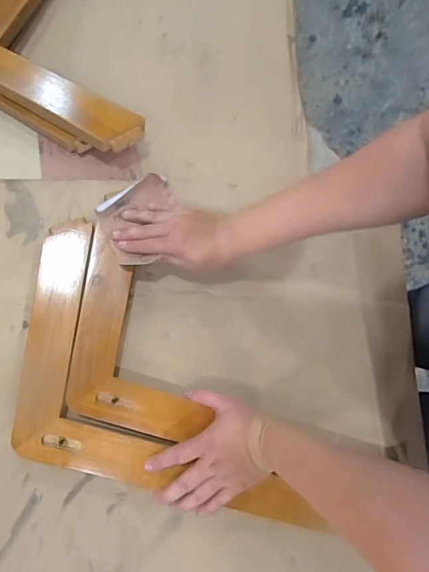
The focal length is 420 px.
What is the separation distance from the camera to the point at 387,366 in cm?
65.6

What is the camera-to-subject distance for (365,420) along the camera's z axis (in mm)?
604

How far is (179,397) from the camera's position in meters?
0.528

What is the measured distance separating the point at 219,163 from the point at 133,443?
42.0cm

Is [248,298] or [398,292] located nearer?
[248,298]

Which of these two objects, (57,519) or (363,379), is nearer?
(57,519)

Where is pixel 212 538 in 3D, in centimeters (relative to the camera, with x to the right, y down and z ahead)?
(-1.2, 30.7, 53.8)

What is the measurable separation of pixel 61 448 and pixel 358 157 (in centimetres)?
46.7

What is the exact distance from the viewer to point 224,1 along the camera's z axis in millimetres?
728

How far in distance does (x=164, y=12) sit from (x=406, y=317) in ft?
2.069

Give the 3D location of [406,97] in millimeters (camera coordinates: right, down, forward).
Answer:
(601, -628, 1482)

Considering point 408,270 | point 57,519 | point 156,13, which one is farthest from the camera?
point 408,270

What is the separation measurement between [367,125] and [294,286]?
1.053m

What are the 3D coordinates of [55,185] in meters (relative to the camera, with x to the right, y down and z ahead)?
(-0.237, -0.149, 0.565)

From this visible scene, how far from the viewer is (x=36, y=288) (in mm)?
524

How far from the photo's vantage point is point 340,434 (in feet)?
1.956

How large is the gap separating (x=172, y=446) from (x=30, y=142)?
475 millimetres

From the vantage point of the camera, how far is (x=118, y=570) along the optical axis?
501 mm

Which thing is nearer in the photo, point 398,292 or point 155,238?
point 155,238

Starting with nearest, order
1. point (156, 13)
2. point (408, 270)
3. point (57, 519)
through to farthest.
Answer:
point (57, 519) < point (156, 13) < point (408, 270)

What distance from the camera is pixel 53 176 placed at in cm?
57.0

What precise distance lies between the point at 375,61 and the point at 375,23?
0.168m

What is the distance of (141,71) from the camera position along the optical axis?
661 millimetres
